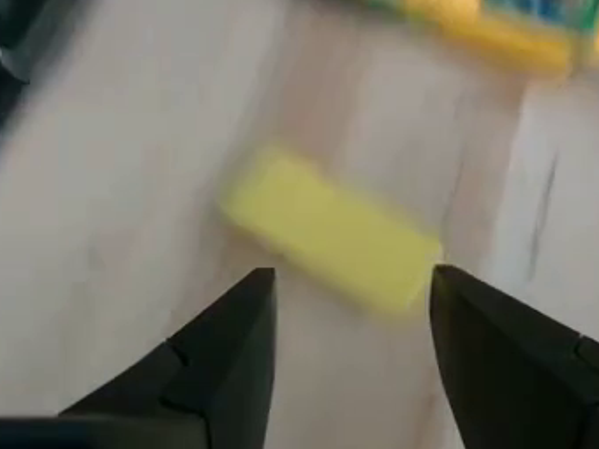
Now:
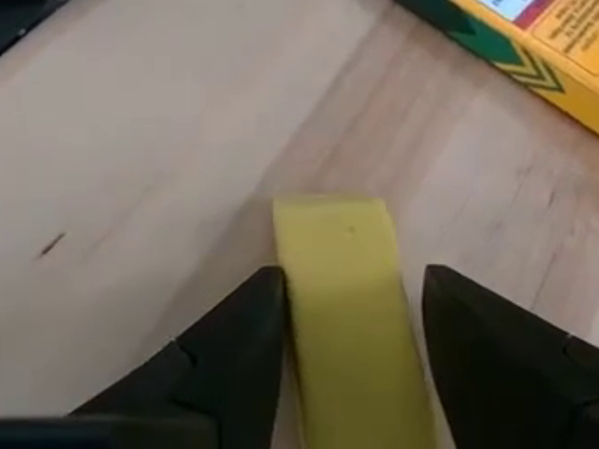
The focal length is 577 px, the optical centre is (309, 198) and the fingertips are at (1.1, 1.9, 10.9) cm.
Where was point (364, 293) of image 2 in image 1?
[325, 236]
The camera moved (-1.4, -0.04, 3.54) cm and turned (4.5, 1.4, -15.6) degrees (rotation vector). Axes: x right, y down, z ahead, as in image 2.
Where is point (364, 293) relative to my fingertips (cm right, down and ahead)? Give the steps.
In image 1: (325, 236)
Lens distortion: small
Corrected for the turn = (325, 236) rotated by (-4.5, -1.4, 15.6) degrees = (294, 282)
Parallax in x = 294 - 364 = -70 px
Pixels from centre = 294 - 309 = -15 px
Depth = (focal length · move right - pixels from centre · move ahead) / parallax = (577 · (-1.4) - (-15) · 3.54) / (-70) = (-807.8 - (-53.1)) / (-70) = -754.7 / (-70) = 10.8 cm
Right of the camera = (x - centre x) · depth / focal length = (364 - 309) · 10.8 / 577 = 1.0 cm
Down from the camera = (y - centre y) · depth / focal length = (293 - 198) · 10.8 / 577 = 1.8 cm
From the fingertips = (right, down, depth) - fingertips = (1.0, 1.8, 10.8) - (1.1, 1.9, 10.9) = (-0.1, -0.1, -0.1) cm
Between the fingers? yes
